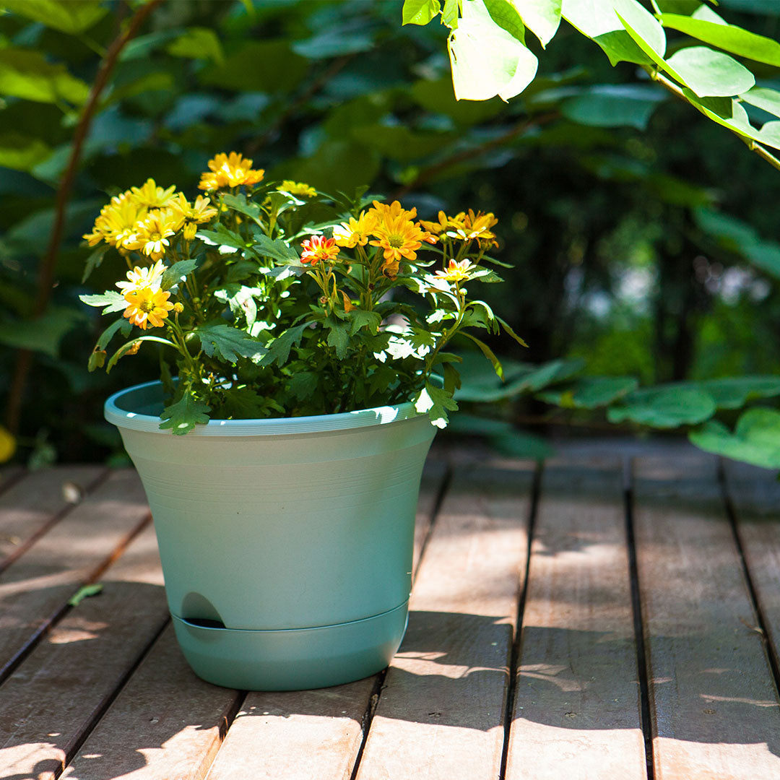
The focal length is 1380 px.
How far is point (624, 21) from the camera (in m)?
0.900
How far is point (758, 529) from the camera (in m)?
1.362
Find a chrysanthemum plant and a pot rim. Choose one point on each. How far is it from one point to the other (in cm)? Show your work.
Chrysanthemum plant: at (290, 296), depth ≈ 104.2 cm
Pot rim: at (253, 427), depth ≈ 95.4 cm
Gap in the image plane ≈ 9.8 cm
Depth gap = 104.2 − 95.4 = 8.8 cm
Straight-line distance = √(gap in the image plane² + depth gap²) = √(9.8² + 8.8²) = 13.2 cm
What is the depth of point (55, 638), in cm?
113.2
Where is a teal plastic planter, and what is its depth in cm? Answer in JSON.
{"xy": [281, 536], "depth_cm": 99.5}
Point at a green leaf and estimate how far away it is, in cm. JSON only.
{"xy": [664, 407], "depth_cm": 139.9}
